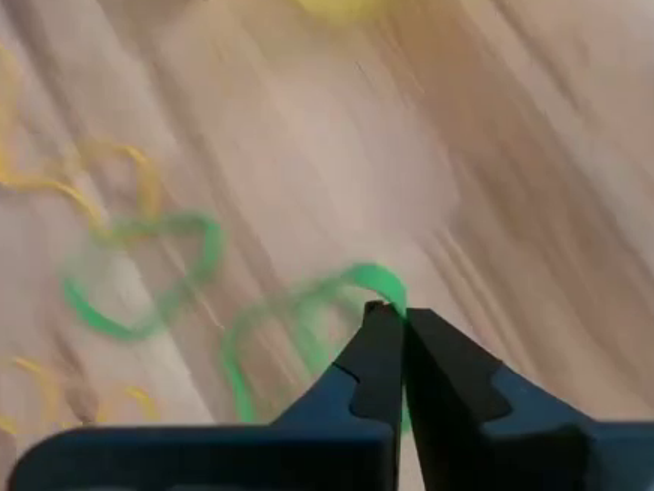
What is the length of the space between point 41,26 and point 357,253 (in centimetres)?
18.4

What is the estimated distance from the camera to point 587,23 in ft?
0.52

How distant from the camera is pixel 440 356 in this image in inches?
3.04

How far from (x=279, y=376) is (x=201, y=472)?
15.3 cm

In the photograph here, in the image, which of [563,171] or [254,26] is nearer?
[563,171]

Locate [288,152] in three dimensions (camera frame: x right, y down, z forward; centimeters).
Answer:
(-1.4, -3.6, 19.0)

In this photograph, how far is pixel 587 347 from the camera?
0.508 feet

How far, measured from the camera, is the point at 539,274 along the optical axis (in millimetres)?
160

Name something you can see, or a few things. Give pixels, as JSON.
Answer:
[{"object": "green rubber band", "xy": [300, 326]}]

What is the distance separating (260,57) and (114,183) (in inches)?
3.23

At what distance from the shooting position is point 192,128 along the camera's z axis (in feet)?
0.67

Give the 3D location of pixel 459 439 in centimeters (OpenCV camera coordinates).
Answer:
(1.8, 2.6, 6.5)

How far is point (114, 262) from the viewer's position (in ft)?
0.69

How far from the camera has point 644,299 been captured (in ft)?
0.49

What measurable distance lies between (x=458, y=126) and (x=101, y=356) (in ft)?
0.56

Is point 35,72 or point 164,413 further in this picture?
point 35,72

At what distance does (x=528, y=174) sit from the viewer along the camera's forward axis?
16.3 cm
